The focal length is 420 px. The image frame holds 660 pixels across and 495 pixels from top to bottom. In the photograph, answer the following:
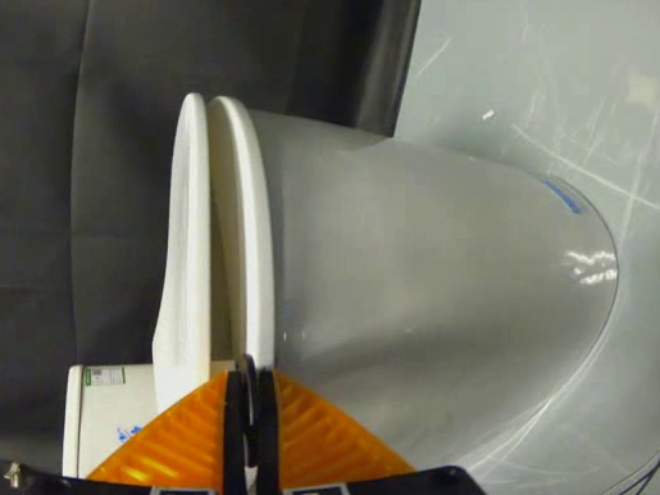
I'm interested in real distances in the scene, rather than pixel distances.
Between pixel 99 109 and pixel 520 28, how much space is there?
65.1 centimetres

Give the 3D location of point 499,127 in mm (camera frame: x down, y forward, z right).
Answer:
(-173, 510, 232)

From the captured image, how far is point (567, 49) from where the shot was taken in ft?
1.28

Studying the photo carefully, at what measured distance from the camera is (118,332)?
788 millimetres

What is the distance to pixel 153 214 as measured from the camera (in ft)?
2.28

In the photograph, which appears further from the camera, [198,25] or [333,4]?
[333,4]

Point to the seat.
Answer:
[247,213]

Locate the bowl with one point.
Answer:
[433,277]

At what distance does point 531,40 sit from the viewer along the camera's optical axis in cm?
43.7

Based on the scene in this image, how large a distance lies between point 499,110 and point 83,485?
0.59 meters

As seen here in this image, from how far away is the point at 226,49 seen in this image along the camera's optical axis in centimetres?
59.8

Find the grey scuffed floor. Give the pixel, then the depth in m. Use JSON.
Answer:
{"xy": [573, 46], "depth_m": 0.383}

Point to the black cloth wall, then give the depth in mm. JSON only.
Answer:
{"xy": [36, 110], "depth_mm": 519}

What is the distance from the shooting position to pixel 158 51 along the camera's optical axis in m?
0.56

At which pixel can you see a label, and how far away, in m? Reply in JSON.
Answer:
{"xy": [105, 376], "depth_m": 0.450}

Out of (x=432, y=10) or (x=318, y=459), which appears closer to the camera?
(x=318, y=459)

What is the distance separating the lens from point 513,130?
0.49 metres

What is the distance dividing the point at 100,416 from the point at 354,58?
75.3 cm

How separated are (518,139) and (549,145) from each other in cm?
5.1

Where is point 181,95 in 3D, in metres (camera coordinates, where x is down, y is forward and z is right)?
(-0.282, 0.609, -0.236)

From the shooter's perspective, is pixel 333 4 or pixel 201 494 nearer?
pixel 201 494

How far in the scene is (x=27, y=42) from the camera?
1.489 ft
